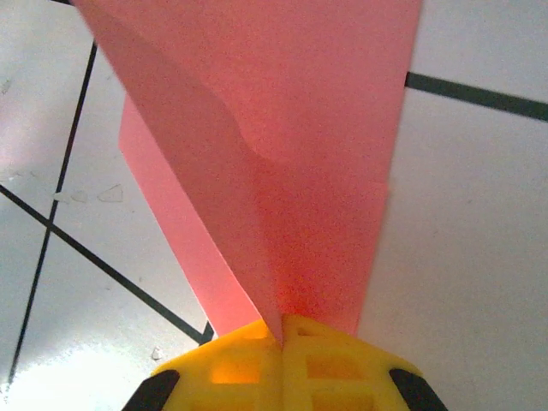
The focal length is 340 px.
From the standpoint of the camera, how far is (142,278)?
0.431 ft

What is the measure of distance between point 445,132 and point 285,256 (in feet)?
0.18

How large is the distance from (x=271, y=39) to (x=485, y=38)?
57 mm

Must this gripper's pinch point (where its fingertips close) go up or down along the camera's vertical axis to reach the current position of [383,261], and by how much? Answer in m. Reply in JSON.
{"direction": "up", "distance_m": 0.020}

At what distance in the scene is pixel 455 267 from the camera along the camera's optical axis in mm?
83

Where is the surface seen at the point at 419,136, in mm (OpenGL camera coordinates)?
(37, 19, -87)

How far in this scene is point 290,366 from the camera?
6.4 cm

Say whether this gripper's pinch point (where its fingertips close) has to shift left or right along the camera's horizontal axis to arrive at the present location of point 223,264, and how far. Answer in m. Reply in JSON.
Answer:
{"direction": "left", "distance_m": 0.019}

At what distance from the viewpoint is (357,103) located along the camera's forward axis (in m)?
0.09

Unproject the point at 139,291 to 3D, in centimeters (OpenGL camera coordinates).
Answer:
(-5.3, -3.2, -13.2)

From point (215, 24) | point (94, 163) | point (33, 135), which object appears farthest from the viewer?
point (33, 135)

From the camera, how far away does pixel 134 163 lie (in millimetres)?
132

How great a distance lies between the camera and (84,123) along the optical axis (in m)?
0.15

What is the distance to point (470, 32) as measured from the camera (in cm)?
8.1

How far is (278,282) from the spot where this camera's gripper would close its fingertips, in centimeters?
1.5

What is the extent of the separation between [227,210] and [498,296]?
79 millimetres

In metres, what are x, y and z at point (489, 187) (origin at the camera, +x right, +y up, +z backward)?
(0.051, 0.005, -0.080)

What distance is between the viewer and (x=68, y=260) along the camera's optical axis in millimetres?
152

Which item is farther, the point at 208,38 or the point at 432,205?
the point at 208,38

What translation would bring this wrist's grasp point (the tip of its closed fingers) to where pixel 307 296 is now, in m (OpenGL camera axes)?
(0.008, 0.009, -0.005)

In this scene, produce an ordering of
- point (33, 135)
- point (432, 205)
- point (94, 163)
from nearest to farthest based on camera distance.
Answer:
point (432, 205)
point (94, 163)
point (33, 135)

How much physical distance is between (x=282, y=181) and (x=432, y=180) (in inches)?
1.63

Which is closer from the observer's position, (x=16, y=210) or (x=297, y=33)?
(x=297, y=33)

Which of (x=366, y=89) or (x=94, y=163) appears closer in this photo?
(x=366, y=89)

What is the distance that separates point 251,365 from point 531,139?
80 mm

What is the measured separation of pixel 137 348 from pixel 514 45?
0.15 meters

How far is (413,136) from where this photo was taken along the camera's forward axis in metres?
0.09
